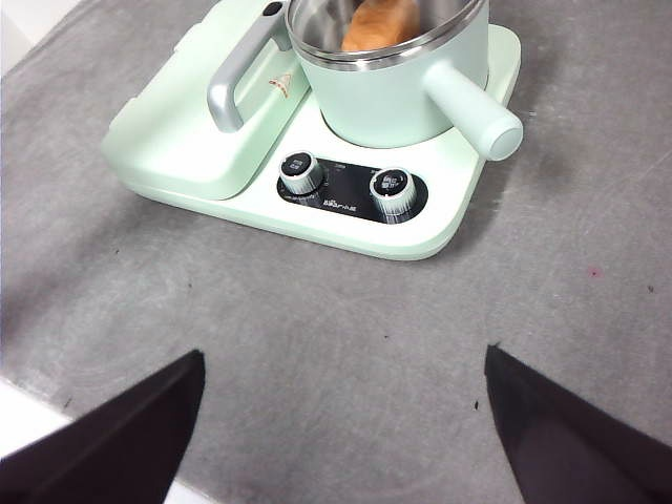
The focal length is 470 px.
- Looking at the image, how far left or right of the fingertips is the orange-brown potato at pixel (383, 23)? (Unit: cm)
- 2.9cm to the right
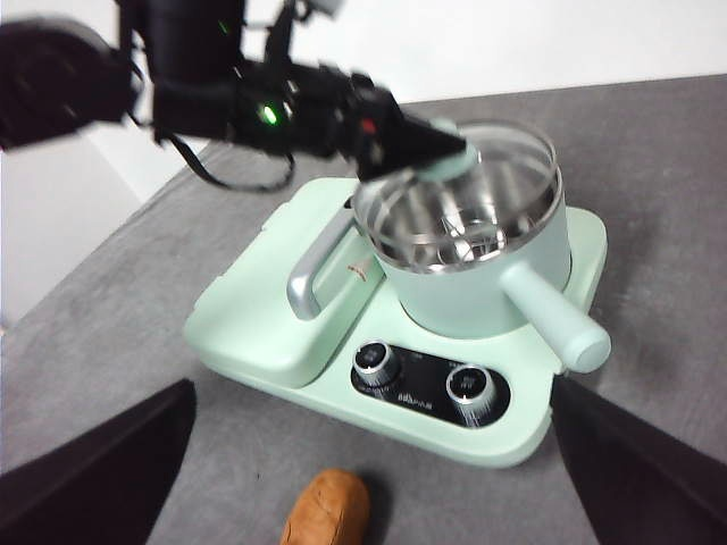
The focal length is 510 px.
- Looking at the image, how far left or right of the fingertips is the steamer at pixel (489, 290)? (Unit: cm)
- 8.3cm to the right
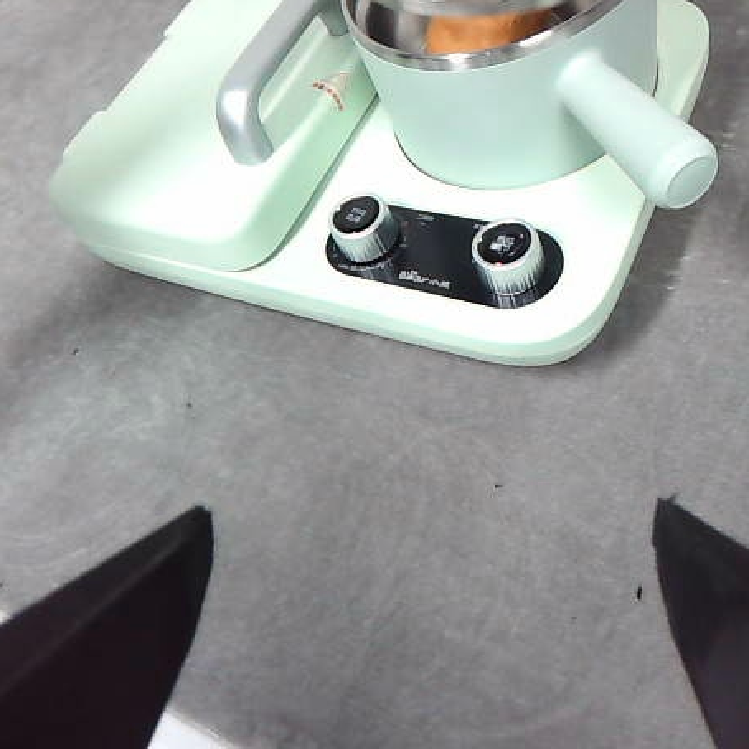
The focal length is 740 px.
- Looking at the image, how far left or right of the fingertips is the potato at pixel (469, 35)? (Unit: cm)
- 1.6cm to the right
